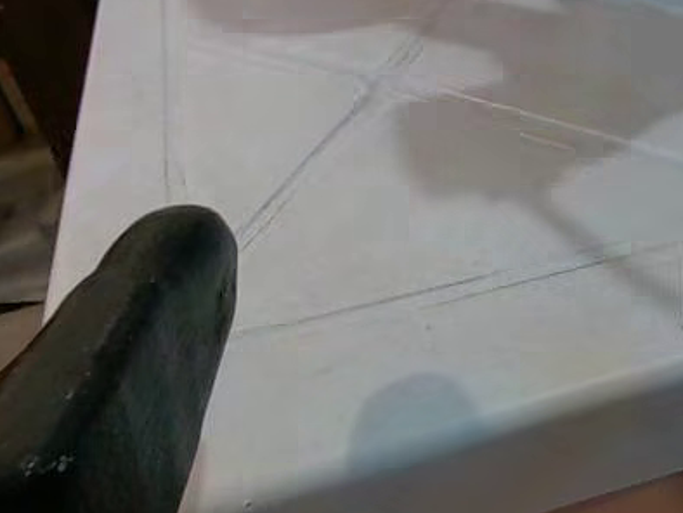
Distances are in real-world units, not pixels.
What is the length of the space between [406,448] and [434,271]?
0.142 feet

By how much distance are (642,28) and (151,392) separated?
212mm

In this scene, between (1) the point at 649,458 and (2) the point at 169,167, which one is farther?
(2) the point at 169,167

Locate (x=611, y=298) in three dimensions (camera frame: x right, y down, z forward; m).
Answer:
(0.055, 0.009, 0.140)

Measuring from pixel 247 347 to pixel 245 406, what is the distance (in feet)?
0.047

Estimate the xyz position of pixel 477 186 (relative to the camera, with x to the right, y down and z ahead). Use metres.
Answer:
(0.034, -0.018, 0.173)

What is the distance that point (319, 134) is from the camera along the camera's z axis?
0.200m

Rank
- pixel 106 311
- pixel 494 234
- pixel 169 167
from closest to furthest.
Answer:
pixel 106 311 < pixel 494 234 < pixel 169 167

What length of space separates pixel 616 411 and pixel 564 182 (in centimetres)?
6.3

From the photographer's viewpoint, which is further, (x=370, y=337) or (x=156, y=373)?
(x=370, y=337)

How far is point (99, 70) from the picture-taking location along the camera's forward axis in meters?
0.250

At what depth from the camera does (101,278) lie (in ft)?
0.262

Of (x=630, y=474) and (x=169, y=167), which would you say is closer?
(x=630, y=474)

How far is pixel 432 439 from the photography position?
12.5cm

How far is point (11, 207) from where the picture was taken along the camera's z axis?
992 millimetres

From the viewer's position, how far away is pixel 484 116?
0.643 feet

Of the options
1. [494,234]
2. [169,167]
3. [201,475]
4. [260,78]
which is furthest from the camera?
[260,78]

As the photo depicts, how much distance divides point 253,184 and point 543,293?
8.2 cm

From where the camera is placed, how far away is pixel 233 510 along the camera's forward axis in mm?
123

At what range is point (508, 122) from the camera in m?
0.192

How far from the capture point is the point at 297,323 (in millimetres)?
148

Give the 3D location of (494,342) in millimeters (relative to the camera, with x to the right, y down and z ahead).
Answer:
(30, 17, 137)

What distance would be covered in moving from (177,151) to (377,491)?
0.384ft
